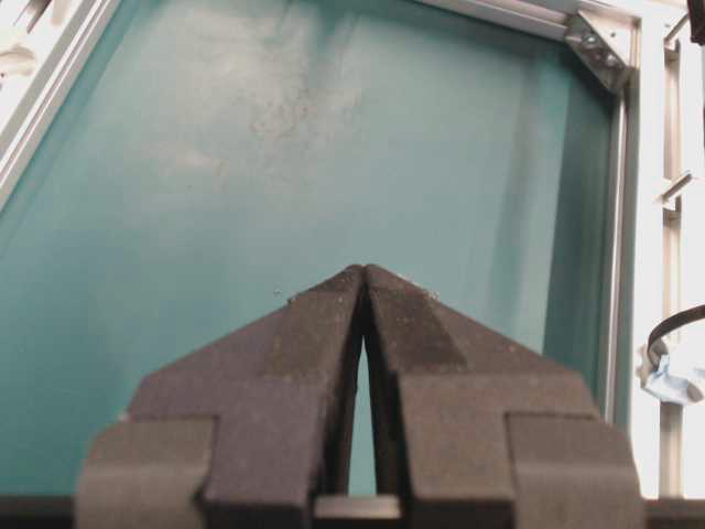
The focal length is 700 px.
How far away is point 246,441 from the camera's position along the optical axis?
7.0 centimetres

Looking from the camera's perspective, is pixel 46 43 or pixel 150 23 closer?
pixel 46 43

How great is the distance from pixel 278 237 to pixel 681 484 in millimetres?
167

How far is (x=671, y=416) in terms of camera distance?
0.245 m

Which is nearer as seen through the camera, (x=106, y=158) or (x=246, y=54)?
(x=106, y=158)

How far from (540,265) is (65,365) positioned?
7.27 inches

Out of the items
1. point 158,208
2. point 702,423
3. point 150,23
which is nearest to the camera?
point 702,423

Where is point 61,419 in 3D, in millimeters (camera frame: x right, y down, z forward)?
(-93, 53, 232)

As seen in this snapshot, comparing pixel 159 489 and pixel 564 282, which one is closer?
pixel 159 489

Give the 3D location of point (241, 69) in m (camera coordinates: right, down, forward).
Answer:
(-0.043, -0.084, 0.308)

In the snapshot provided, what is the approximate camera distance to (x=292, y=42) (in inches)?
12.57

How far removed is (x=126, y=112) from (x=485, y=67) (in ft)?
0.540

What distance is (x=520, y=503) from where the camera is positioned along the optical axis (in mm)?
64

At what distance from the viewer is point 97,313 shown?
9.83 inches

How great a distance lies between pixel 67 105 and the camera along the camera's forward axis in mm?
285

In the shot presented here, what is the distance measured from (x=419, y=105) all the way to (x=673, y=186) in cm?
11.1

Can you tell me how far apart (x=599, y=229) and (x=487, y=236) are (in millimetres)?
51

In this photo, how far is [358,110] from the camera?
0.308 metres

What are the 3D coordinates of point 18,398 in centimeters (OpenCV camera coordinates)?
(-10.7, 4.6, 23.3)

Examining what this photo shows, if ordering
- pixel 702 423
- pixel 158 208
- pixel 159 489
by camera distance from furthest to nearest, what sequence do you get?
pixel 158 208 > pixel 702 423 > pixel 159 489

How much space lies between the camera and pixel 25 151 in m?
0.264

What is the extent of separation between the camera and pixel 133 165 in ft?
0.914

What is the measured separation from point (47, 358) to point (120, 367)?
25mm
